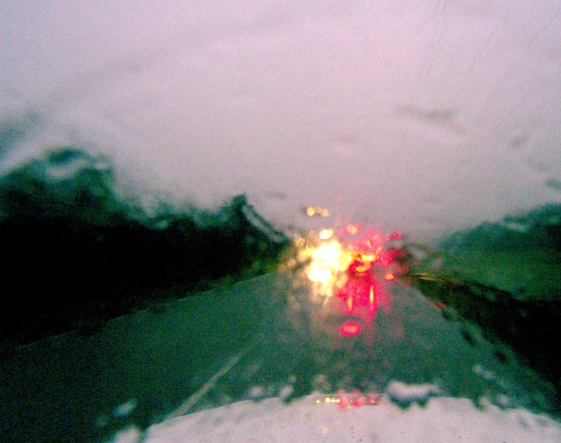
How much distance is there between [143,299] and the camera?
13349 mm

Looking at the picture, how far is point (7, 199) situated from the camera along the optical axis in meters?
14.2

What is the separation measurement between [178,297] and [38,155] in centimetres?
822

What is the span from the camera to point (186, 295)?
13787mm

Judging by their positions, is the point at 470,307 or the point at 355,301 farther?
the point at 355,301

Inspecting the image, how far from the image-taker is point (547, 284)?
5.61 metres

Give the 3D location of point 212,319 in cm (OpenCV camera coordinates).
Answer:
(-145, 217, 891)

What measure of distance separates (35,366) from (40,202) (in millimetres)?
10452

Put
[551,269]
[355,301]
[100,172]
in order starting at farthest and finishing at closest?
[355,301]
[100,172]
[551,269]

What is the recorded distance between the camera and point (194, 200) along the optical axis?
88.8ft

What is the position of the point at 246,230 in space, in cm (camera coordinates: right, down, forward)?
(-308, 91, 4009)

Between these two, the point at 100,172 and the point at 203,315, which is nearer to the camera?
the point at 203,315

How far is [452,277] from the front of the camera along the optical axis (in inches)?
458

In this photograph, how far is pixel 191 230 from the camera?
2621cm

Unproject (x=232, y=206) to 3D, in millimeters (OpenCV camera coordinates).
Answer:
(-4261, -1359, 38489)

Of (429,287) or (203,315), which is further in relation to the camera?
(429,287)

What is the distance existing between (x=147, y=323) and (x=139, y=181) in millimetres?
11250

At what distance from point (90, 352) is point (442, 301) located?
8.37 meters

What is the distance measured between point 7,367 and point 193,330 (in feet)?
8.85

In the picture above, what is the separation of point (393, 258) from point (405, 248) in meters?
1.77

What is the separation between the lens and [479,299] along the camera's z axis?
8.69 meters

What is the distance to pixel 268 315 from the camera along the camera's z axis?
30.2ft

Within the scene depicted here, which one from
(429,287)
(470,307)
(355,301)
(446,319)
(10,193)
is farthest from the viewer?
(355,301)
